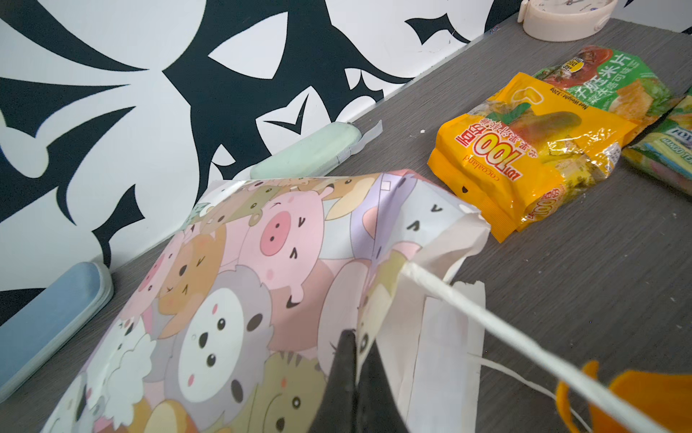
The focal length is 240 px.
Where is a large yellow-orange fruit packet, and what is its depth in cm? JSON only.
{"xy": [520, 155], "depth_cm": 24.8}
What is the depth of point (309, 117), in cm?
43.0
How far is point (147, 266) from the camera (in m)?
0.366
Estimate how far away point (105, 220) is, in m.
0.362
